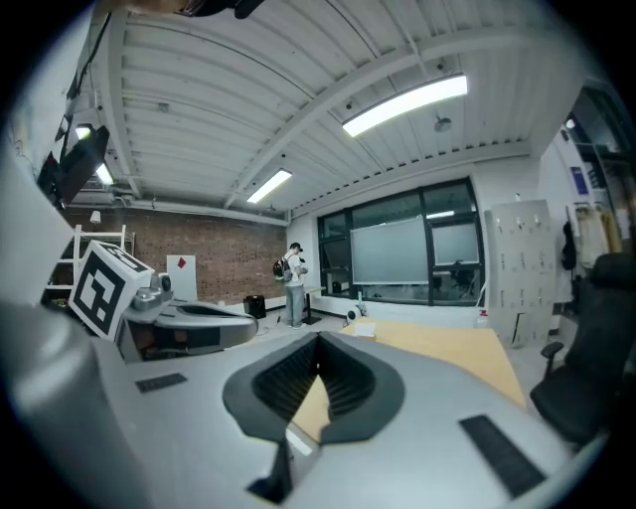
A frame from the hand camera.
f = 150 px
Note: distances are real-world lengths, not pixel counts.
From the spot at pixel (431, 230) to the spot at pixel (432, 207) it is 0.42 meters.
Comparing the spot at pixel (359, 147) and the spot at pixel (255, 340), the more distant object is the spot at pixel (255, 340).
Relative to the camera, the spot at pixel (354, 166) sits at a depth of 2.27 meters.
